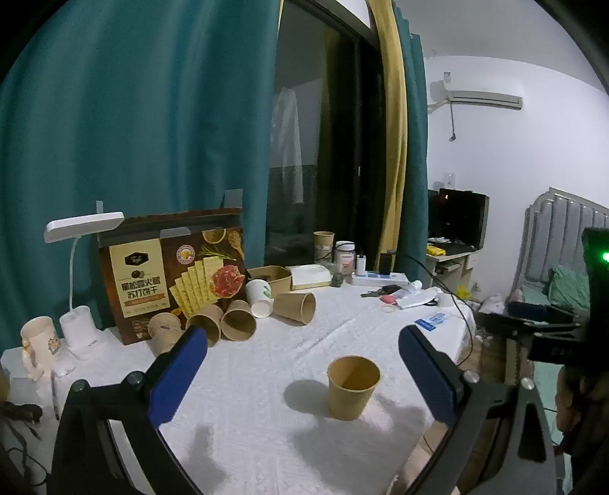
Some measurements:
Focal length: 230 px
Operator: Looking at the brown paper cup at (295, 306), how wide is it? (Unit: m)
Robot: roughly 0.061 m
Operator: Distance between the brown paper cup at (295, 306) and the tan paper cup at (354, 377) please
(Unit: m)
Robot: roughly 0.234 m
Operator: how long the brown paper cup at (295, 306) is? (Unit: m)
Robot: roughly 0.102 m
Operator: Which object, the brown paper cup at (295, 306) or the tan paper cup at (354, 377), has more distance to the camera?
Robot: the brown paper cup
